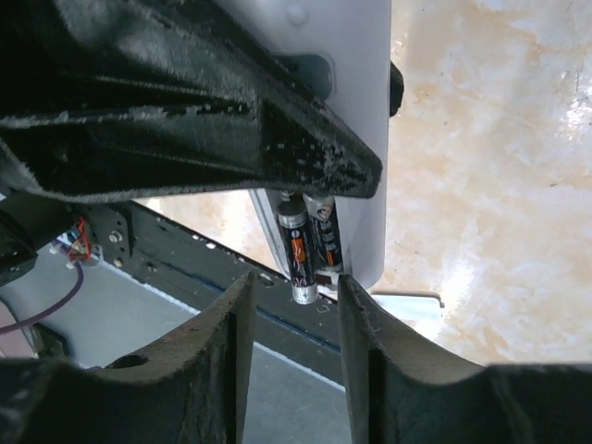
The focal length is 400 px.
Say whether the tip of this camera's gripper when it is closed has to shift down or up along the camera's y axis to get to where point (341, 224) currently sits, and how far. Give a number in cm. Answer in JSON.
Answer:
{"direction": "up", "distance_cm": 2.1}

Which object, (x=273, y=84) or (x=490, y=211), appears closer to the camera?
(x=273, y=84)

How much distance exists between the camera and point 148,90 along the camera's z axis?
0.080 m

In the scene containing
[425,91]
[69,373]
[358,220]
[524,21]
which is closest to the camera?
[69,373]

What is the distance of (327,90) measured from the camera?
3.19 inches

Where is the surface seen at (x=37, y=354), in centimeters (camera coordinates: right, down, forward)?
(-51.0, 26.2, 79.5)

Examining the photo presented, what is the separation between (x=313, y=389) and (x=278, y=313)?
12.2 cm

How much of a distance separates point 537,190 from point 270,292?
10.13 inches

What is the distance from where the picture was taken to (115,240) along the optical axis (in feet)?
1.491

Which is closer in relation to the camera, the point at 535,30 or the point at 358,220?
the point at 358,220

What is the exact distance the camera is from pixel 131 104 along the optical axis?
0.079 meters

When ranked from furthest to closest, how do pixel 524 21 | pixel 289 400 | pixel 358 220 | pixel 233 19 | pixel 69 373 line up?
pixel 289 400
pixel 524 21
pixel 358 220
pixel 233 19
pixel 69 373

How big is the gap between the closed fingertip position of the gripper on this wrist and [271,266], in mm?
241

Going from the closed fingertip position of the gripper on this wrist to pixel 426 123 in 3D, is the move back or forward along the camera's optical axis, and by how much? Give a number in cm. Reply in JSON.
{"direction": "forward", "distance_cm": 10.1}

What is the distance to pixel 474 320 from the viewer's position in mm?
323

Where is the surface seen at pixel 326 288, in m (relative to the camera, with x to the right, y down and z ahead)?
(0.012, 0.026, 0.156)

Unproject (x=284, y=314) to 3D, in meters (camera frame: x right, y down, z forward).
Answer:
(-0.012, 0.096, 0.417)

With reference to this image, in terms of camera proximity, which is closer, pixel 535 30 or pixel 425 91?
pixel 535 30

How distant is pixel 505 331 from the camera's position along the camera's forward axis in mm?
316

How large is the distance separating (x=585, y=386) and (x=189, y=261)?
1.396 ft

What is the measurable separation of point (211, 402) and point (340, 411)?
45.0 centimetres

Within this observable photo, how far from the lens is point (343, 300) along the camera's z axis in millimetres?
129

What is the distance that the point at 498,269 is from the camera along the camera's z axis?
0.941ft

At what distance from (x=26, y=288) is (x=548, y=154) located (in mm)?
740

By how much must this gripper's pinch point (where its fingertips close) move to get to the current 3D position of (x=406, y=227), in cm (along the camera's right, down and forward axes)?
(8.3, -1.8, 15.1)

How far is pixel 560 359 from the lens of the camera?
12.19 inches

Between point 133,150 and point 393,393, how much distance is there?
0.259 feet
